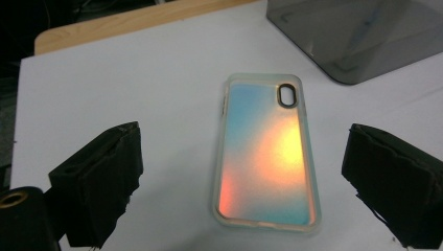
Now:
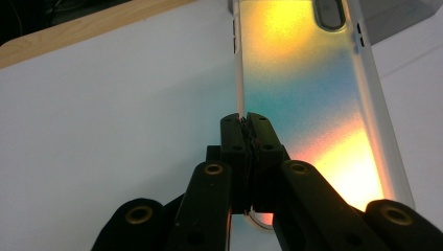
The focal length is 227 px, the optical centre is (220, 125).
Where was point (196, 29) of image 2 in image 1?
[235, 33]
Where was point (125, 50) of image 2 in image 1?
[164, 47]
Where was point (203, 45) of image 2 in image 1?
[241, 48]
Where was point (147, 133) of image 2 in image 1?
[185, 129]
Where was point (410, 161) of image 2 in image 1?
out of view
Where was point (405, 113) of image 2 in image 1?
out of view
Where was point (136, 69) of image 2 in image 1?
[174, 66]
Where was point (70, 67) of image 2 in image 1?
[109, 58]
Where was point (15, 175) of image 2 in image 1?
[50, 157]
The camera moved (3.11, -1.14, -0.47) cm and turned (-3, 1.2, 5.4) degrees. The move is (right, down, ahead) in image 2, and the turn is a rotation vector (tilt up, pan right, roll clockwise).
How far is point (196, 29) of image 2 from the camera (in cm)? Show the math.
In image 1: (235, 33)
Lens distortion: small
With the camera's turn undone = (235, 33) rotated by (3, -1.2, -5.4) degrees = (221, 18)
Shift in x = 221 - 196 = 25 px
Pixels from centre = 221 - 220 = 1 px
Depth = (focal length * move right - pixels from centre * move ahead) / shift = (227 * 3.11 - 1 * (-0.47)) / 25 = (705.97 - (-0.47)) / 25 = 706.44 / 25 = 28.3 cm
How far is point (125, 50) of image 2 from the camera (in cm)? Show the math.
In image 1: (164, 47)
Lens distortion: small
With the camera's turn undone = (164, 47) rotated by (3, -1.2, -5.4) degrees = (150, 39)
Shift in x = 150 - 125 = 25 px
Pixels from centre = 150 - 220 = -70 px
Depth = (focal length * move right - pixels from centre * move ahead) / shift = (227 * 3.11 - (-70) * (-0.47)) / 25 = (705.97 - 32.9) / 25 = 673.07 / 25 = 26.9 cm
